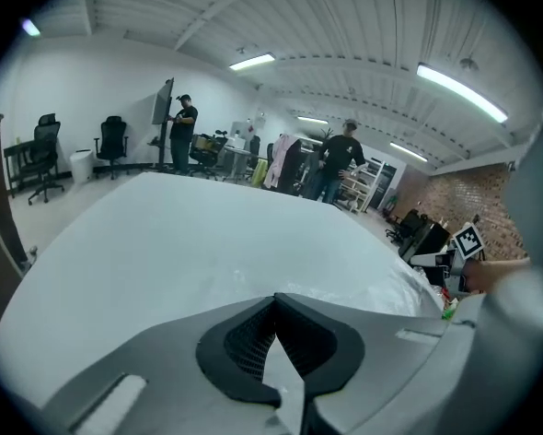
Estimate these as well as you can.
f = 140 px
The bag located at (348,280) is how far from the camera? 22.5 centimetres.
Please tell me the depth of pixel (242,280) as seen from the camera. 16.4 centimetres.
closer to camera: pixel (174,136) or pixel (240,121)? Pixel (174,136).
So how far away from us is pixel (356,190) in this picture? 390.2 centimetres.
the camera and pixel (161,145) more than 400 centimetres apart? Answer yes or no. No.
So how far away from us is pixel (279,271) in this picture? 19.9 centimetres.
Work out how far pixel (165,270) is from the camera's viewpoint. 13.4 centimetres.
I want to know how far pixel (279,271) is from the bag located at (348,280). 13.7 centimetres.
